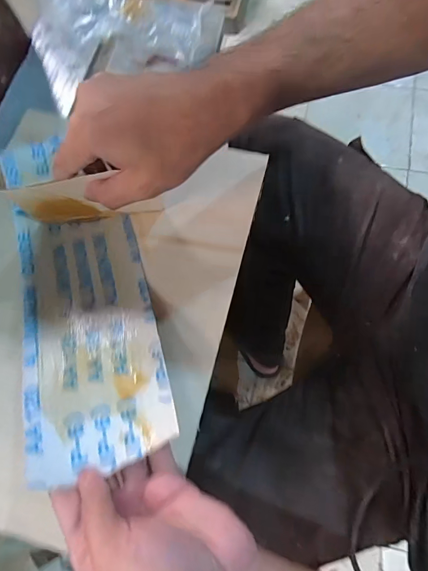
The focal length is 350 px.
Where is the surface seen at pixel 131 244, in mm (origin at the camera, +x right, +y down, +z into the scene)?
(-72, -35, 310)

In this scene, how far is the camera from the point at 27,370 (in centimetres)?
25.4

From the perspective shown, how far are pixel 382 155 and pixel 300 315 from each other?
53.3 centimetres

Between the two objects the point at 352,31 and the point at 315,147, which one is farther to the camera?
the point at 315,147

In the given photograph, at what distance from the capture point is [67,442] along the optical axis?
227 mm

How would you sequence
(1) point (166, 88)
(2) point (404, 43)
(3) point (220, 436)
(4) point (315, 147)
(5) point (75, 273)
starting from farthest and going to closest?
1. (4) point (315, 147)
2. (3) point (220, 436)
3. (5) point (75, 273)
4. (2) point (404, 43)
5. (1) point (166, 88)

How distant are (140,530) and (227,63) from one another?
270 millimetres

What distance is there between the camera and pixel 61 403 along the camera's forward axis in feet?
0.78

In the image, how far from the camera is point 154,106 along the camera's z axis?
210 mm

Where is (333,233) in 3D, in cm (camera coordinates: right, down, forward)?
(16.1, -6.9, 47.3)

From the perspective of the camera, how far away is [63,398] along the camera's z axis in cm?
24.0

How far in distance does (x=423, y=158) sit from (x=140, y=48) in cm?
87.4

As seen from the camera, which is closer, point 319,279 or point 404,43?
point 404,43

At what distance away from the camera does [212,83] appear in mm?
216

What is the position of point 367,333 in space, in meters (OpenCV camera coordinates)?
(0.169, 0.053, 0.379)

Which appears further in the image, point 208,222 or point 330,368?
point 330,368

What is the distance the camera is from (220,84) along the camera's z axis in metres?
0.21

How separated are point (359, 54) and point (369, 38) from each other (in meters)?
0.01

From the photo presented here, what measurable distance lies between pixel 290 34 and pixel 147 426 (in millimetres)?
260

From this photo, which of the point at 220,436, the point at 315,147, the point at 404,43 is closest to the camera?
the point at 404,43

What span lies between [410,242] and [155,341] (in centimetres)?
32.4

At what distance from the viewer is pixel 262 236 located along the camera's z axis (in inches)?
19.83

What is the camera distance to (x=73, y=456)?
0.730 ft
